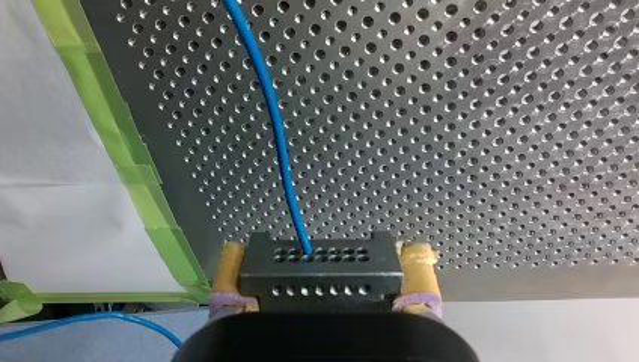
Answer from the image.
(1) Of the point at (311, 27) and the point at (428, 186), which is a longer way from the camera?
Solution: the point at (428, 186)
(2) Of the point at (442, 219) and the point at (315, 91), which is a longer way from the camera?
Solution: the point at (442, 219)
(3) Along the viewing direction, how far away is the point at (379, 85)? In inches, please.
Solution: around 14.7 inches
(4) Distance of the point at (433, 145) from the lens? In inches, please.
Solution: around 16.1 inches
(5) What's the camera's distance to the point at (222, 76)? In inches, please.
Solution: around 15.1 inches
